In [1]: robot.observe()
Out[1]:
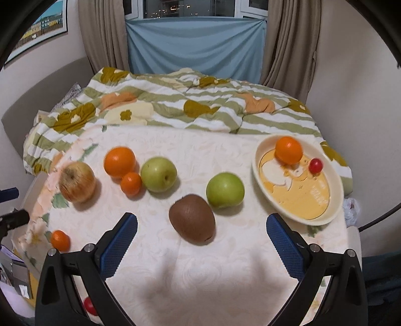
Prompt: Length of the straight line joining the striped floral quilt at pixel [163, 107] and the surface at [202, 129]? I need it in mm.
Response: 295 mm

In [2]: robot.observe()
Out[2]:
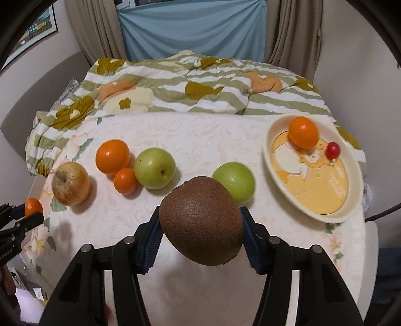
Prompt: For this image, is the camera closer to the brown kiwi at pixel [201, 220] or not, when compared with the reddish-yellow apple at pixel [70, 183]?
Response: Yes

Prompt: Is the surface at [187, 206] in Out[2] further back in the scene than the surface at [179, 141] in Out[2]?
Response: No

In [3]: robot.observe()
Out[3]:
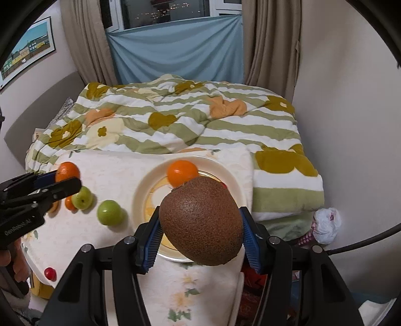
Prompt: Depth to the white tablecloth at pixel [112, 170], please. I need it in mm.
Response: 341 mm

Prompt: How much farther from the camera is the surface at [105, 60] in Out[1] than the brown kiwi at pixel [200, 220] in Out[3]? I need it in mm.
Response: 884 mm

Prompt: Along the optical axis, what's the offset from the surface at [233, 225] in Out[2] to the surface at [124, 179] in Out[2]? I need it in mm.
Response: 97 mm

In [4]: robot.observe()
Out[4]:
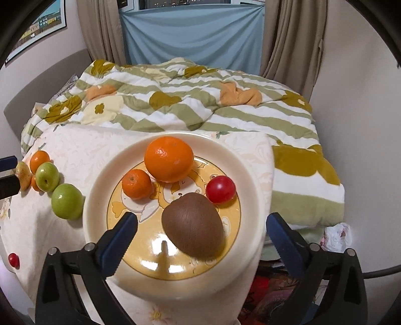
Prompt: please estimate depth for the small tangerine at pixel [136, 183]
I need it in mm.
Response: 157 mm

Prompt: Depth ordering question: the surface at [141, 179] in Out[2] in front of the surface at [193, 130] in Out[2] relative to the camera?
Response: Yes

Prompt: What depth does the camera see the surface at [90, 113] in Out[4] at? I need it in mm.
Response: 617 mm

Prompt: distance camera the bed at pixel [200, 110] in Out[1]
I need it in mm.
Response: 678 mm

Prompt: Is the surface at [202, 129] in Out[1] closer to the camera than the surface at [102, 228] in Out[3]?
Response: No

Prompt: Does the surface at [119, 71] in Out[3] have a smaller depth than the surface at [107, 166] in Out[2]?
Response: No

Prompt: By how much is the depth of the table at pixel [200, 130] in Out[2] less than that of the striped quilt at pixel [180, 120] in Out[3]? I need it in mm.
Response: 396 mm

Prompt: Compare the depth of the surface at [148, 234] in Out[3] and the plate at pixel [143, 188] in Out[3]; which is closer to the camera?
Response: The surface at [148, 234] in Out[3]

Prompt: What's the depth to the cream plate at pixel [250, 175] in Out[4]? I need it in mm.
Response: 162 mm

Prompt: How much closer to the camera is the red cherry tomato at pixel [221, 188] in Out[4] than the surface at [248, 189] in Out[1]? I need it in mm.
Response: 84 mm

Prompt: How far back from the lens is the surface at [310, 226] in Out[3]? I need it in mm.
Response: 469 mm

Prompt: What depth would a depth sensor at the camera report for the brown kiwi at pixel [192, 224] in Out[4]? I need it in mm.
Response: 121 mm

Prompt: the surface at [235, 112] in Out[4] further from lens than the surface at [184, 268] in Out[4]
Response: Yes

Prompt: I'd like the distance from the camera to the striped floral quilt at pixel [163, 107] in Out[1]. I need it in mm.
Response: 702 mm

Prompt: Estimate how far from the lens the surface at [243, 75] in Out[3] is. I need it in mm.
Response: 1124 mm

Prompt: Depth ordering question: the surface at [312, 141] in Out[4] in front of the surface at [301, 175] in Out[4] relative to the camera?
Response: No

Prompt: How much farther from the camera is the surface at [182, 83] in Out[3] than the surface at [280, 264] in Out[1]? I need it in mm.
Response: 866 mm

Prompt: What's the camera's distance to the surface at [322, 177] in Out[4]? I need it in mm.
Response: 290 mm

